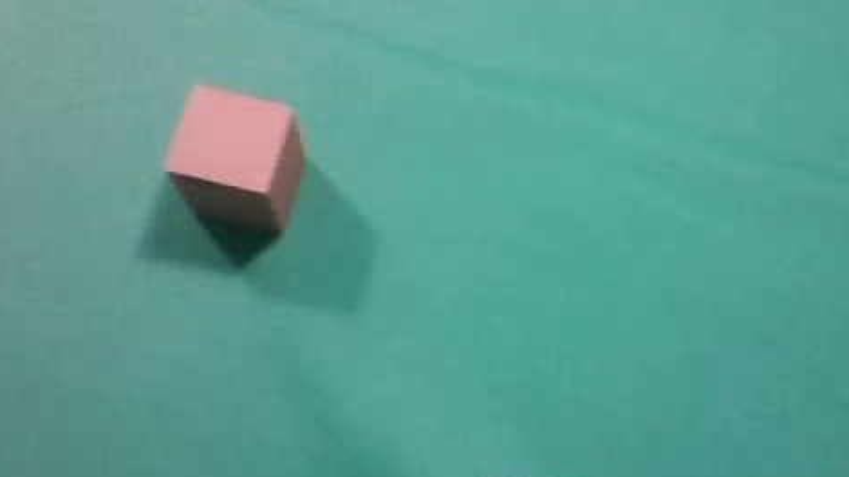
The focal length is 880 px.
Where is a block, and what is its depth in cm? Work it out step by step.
Pixel: (235, 163)
Edges: (173, 143), (302, 175)
Size in pixels = sqrt((302 - 173)**2 + (175 - 143)**2) = 133 px
True size ~ 4.1 cm
Distance = focal length * true size / size in pixels = 880 * 4.1 / 133 = 27.1 cm
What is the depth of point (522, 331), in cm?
29.4
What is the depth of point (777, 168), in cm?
32.7
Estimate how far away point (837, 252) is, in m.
0.32
